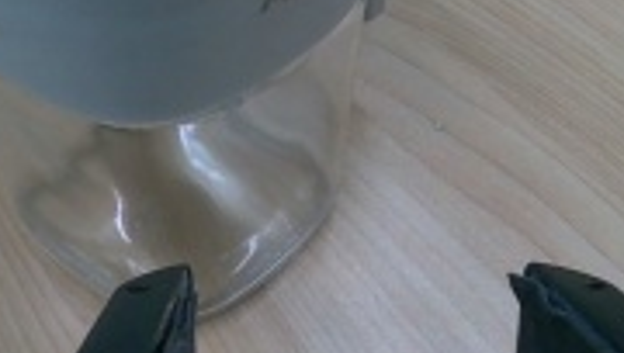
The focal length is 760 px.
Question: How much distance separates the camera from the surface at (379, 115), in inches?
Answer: Seen from the camera, the surface at (379, 115) lies at a depth of 9.1 in.

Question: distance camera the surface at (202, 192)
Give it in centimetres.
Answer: Measured from the camera, the surface at (202, 192) is 20.2 cm away.

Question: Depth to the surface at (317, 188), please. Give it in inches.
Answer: The surface at (317, 188) appears at a camera distance of 8.2 in.

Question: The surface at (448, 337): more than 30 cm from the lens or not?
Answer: no

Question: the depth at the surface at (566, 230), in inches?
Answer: The camera sees the surface at (566, 230) at a depth of 8.1 in.

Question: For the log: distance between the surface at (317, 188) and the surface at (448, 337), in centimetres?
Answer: The actual distance between the surface at (317, 188) and the surface at (448, 337) is close to 5.5 cm.

